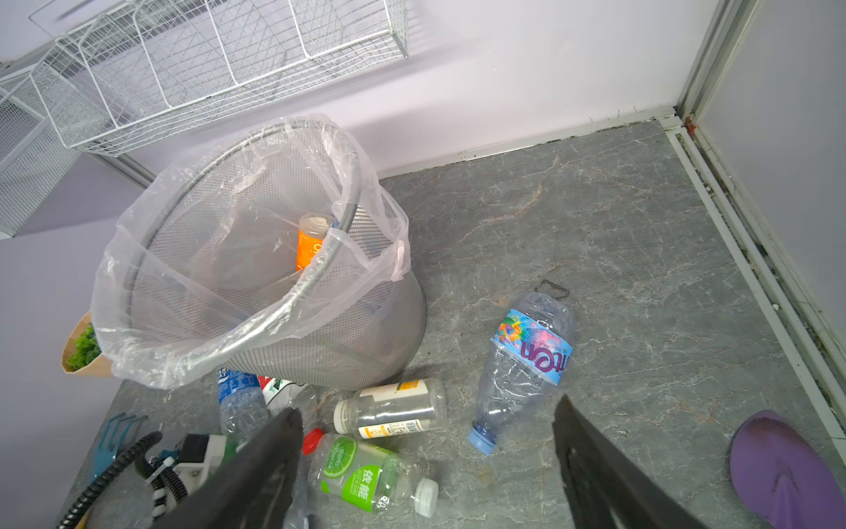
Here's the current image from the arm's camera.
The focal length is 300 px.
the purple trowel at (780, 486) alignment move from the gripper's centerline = 32.9 centimeters right; 21.7 centimeters down
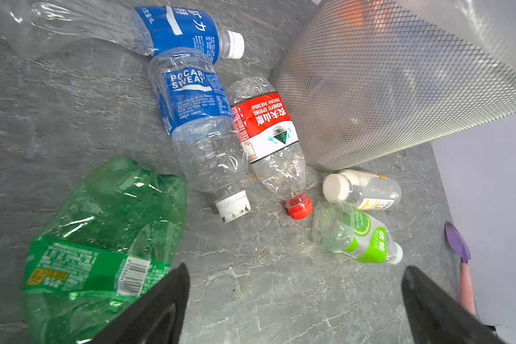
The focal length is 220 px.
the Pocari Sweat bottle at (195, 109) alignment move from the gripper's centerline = 8.3 centimeters left; 3.4 centimeters up
